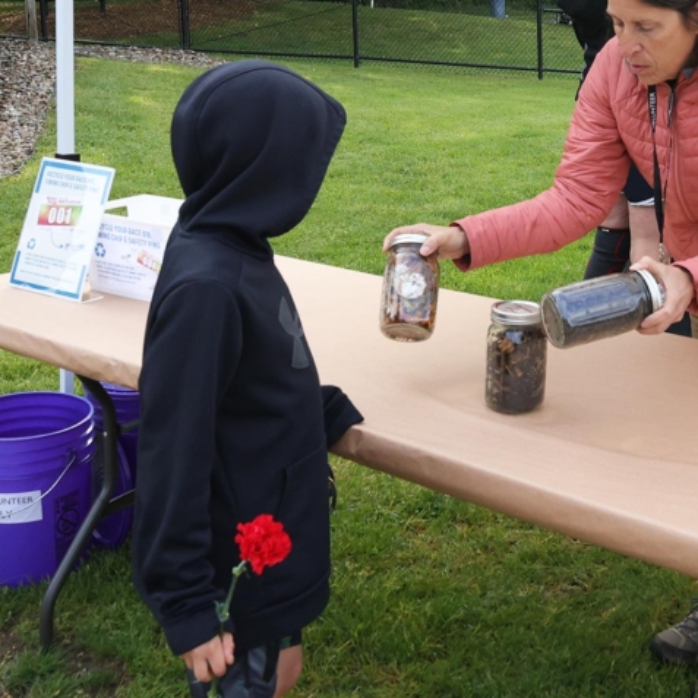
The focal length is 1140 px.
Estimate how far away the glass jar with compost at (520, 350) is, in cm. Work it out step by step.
Opposite edges: (518, 299), (515, 414)
Actual size ~ 21.3 cm
Size in pixels = sqrt((518 - 515)**2 + (414 - 299)**2) = 115 px
Depth = focal length * actual size / size in pixels = 1140 * 21.3 / 115 = 211.1 cm
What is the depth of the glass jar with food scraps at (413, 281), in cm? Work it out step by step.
Opposite edges: (416, 233), (405, 341)
Actual size ~ 19.8 cm
Size in pixels = sqrt((416 - 405)**2 + (341 - 233)**2) = 109 px
Depth = focal length * actual size / size in pixels = 1140 * 19.8 / 109 = 207.1 cm
